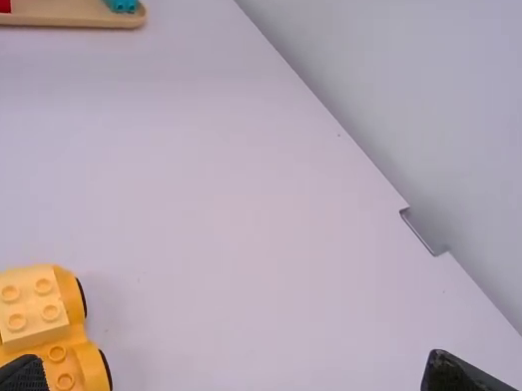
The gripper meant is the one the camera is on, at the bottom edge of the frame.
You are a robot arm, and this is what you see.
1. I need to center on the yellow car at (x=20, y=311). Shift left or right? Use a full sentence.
Compared with the jaws, the yellow car is off to the left.
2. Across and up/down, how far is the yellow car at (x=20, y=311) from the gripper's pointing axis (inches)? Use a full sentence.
The alignment correction needed for the yellow car at (x=20, y=311) in the tool frame is 4.3 inches left and 2.0 inches down.
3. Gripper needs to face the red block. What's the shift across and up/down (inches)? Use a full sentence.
In the wrist camera view, aligning the jaws with the red block takes a move of 8.7 inches left and 4.3 inches up.
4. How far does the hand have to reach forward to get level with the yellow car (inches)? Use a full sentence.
For the fingertips to be even with the yellow car, the arm must advance 3.5 inches.
